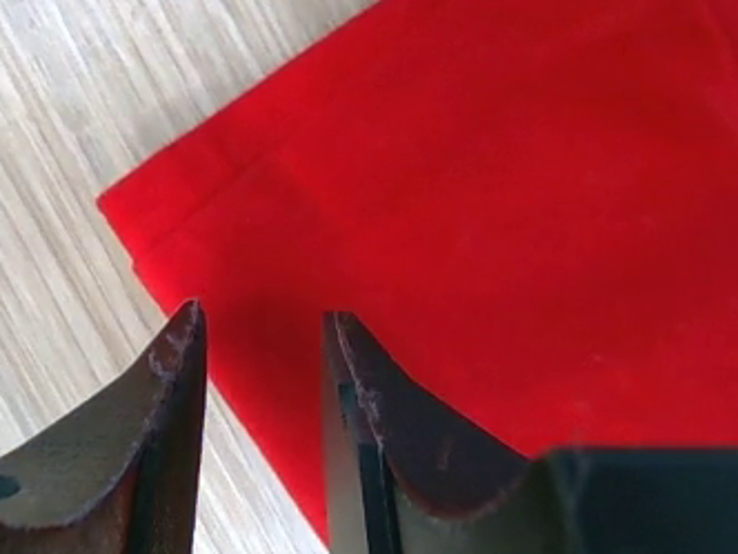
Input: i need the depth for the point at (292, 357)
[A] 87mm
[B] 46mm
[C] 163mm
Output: C
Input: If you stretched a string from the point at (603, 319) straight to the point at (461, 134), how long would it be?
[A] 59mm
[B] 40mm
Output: B
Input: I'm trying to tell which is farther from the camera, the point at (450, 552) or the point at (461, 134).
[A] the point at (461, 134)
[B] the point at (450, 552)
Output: A
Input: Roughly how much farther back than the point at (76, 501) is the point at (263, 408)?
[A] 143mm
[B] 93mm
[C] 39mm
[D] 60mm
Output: B
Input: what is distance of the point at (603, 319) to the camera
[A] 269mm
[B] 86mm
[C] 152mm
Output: C
